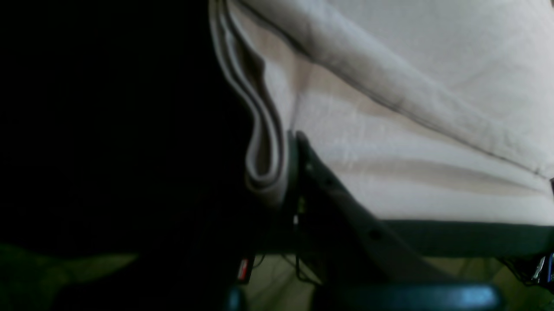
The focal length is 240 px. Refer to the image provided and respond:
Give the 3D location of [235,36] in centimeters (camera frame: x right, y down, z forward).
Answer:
(-2.1, -5.6, 10.8)

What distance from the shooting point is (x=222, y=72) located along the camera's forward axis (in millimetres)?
108

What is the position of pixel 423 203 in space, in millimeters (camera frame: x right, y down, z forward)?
(100, 32, 165)

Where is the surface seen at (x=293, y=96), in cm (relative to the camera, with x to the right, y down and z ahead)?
(0.6, -3.3, 12.6)

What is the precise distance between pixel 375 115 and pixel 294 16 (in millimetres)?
75

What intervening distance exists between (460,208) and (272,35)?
7.19 inches

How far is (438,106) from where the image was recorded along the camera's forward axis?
6.28 inches

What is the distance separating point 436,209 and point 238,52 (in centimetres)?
16.9

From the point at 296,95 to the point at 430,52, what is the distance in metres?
0.110

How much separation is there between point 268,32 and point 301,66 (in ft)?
0.080

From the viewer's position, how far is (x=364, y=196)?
0.149 m

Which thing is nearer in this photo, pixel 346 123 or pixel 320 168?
pixel 320 168

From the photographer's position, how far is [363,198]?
0.148 m

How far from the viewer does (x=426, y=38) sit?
15.9 cm

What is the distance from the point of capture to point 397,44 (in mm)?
154

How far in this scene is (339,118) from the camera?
139mm

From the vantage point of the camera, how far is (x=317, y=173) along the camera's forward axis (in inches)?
3.52

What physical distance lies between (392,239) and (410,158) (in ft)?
0.366

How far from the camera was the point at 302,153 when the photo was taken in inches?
3.98

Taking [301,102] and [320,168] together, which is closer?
[320,168]
